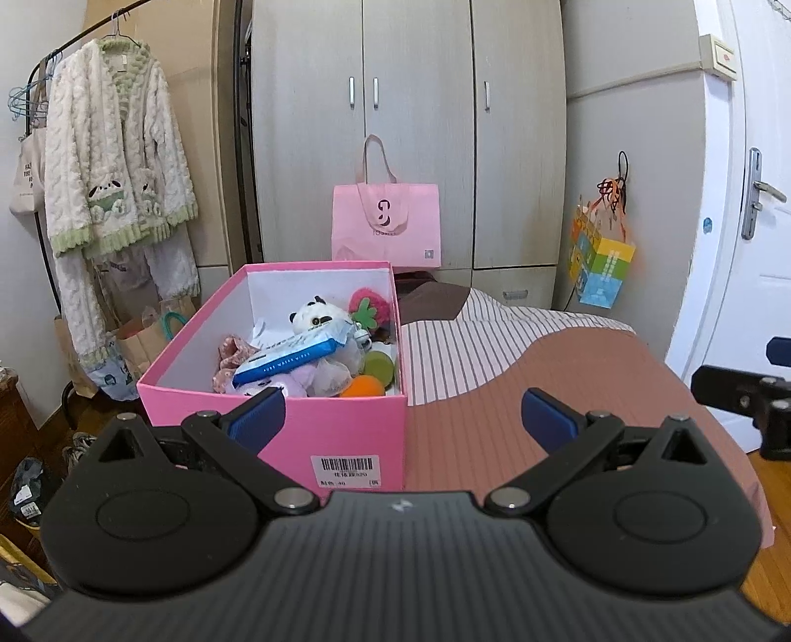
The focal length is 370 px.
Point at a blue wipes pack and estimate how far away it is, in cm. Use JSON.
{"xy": [320, 341], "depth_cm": 33.7}
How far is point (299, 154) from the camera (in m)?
1.033
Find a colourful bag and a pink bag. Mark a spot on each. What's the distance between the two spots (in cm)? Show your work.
Colourful bag: pixel (602, 248), depth ≈ 81.4 cm
Pink bag: pixel (391, 221), depth ≈ 104.1 cm
Gap in the image plane ≈ 53.8 cm
Depth gap = 104.1 − 81.4 = 22.7 cm
Distance = √(gap in the image plane² + depth gap²) = √(53.8² + 22.7²) = 58.4 cm
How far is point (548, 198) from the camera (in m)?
1.186
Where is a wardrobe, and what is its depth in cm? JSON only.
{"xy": [460, 85], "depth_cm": 100.1}
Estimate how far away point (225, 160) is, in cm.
113.5
